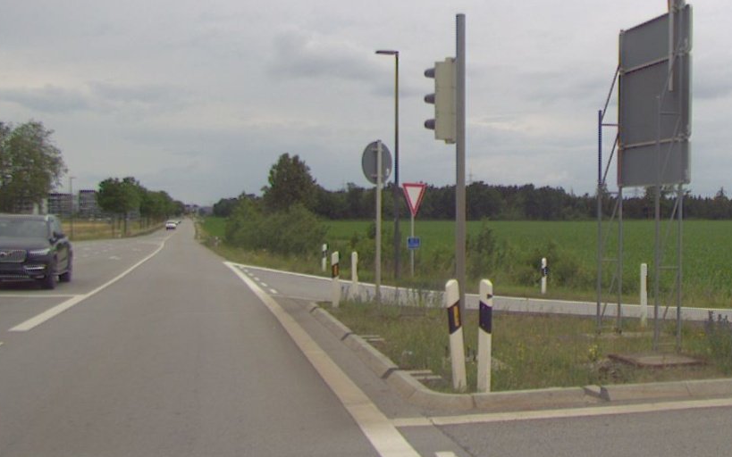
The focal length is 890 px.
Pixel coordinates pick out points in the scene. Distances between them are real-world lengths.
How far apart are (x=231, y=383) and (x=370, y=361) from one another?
1851 mm

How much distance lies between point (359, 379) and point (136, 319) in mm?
6729

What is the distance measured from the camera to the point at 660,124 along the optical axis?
11337 millimetres

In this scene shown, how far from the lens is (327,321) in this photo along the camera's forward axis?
46.5 feet

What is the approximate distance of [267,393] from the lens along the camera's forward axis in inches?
314

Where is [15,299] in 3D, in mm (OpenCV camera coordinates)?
(-6779, 1342, 18352)

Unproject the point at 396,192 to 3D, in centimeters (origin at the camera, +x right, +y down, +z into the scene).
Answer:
(103, -110, 2805)

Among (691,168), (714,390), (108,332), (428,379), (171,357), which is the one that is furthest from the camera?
(108,332)

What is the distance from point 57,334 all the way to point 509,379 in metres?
6.70

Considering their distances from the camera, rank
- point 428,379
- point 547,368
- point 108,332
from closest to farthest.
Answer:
point 428,379 < point 547,368 < point 108,332

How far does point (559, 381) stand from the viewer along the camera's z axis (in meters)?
8.65

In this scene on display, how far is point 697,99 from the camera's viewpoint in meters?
11.5

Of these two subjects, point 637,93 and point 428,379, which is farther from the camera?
point 637,93

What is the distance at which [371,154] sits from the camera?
52.3ft

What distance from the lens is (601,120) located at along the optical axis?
42.6 feet

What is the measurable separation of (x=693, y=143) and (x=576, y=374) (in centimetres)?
408

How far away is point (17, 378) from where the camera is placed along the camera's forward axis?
8864 millimetres

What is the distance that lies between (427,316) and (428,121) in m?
4.74

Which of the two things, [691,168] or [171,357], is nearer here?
[171,357]

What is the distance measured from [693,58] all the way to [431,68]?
360 centimetres

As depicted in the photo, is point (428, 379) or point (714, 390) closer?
point (714, 390)

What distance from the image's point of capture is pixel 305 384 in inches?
329

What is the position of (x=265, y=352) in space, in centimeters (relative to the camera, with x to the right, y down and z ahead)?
(-116, 141, 1072)
